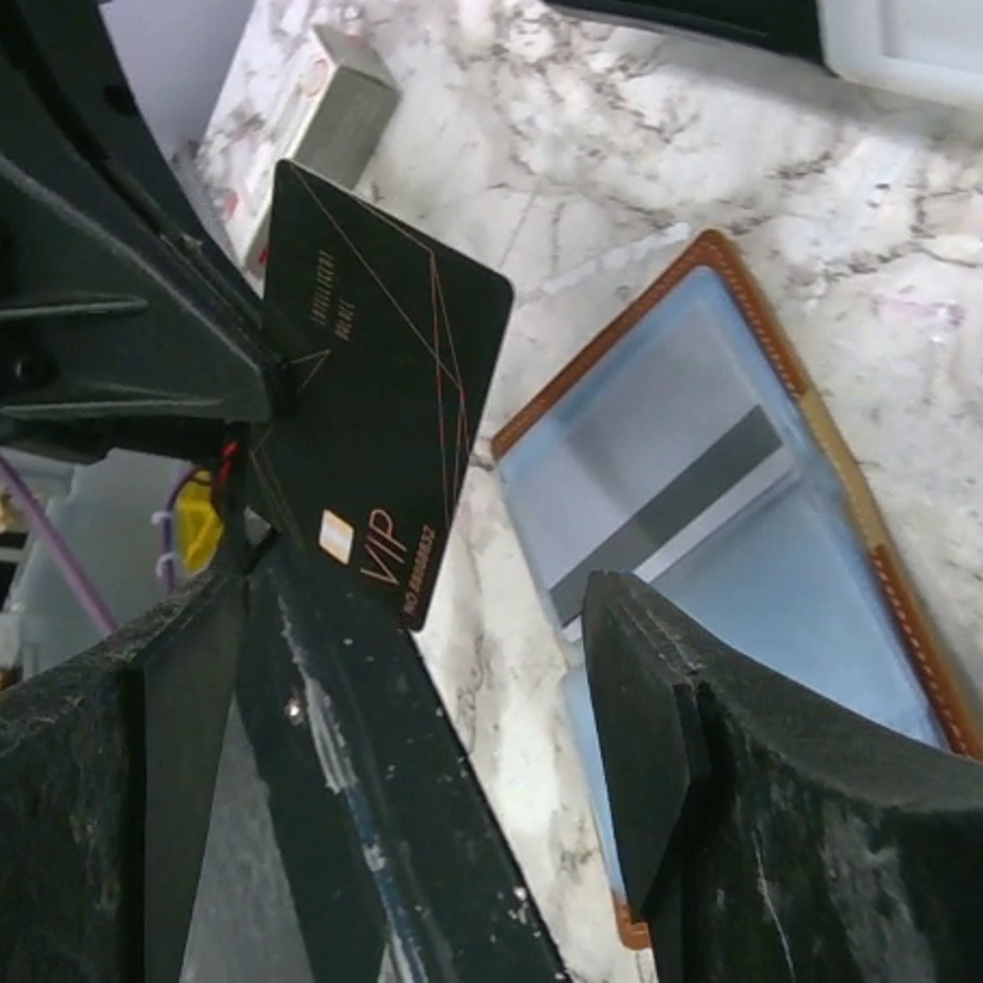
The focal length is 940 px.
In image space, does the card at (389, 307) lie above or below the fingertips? Above
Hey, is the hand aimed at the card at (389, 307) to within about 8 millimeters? No
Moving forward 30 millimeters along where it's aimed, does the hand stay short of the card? Yes
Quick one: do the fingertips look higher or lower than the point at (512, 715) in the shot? Higher
